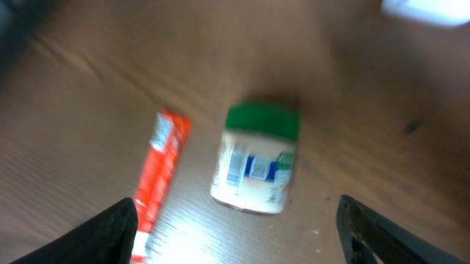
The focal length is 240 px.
Is the jar near x=255, y=161 located on the left relative to the gripper in this image?

No

Is the red packet near x=158, y=176 located on the left relative to the gripper in this image?

Yes

How far does the camera sit from the red packet near x=158, y=176? Measure in cm. Leave out the unit.

24.5

Would the hand remain short of the jar near x=255, y=161 following a 12 centimetres forward move along its axis?

No

